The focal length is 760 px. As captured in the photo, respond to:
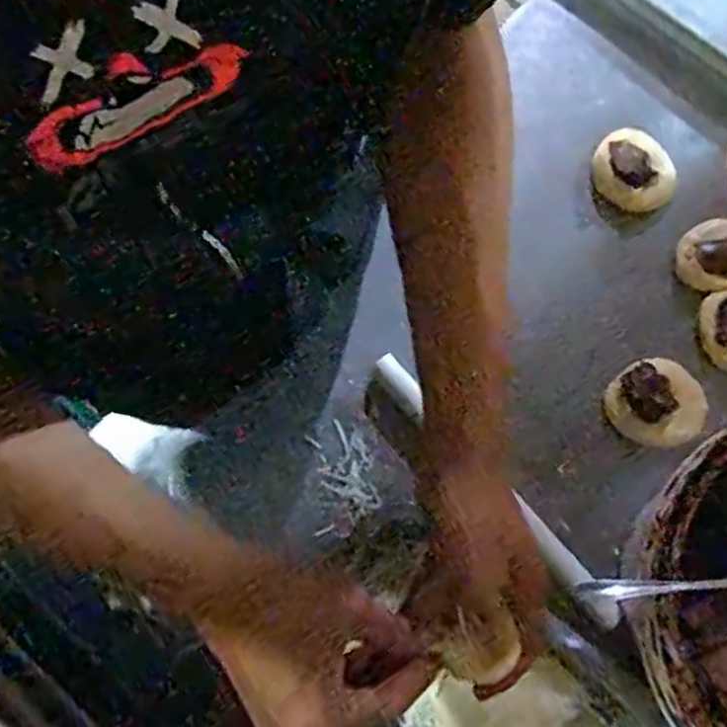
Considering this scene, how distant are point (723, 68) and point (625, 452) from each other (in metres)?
0.356

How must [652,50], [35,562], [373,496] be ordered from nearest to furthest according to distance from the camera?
[35,562], [373,496], [652,50]

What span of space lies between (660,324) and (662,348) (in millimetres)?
20

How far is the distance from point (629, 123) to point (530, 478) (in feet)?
1.061

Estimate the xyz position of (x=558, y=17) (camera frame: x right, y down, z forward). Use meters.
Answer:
(0.180, -0.317, 0.657)

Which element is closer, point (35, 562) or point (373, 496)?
point (35, 562)

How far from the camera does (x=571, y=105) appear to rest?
0.649m

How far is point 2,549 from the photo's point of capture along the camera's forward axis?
37.4cm

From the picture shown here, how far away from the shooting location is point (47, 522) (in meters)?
0.384

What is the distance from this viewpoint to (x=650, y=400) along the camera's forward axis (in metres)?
0.559

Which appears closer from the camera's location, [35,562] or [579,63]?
[35,562]

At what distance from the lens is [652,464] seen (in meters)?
0.548

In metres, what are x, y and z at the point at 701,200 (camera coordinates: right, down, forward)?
(0.289, -0.140, 0.604)

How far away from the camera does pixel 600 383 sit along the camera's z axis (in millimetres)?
576

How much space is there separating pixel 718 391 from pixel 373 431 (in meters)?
0.271

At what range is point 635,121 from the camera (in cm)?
63.2

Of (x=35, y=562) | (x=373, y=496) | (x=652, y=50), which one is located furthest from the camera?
(x=652, y=50)

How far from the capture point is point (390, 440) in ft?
1.921

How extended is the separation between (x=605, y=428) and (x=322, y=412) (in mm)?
219

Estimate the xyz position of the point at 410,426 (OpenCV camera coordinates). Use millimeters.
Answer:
(39, 47, 587)

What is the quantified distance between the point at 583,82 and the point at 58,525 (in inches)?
21.39

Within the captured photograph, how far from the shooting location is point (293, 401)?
59.7 centimetres
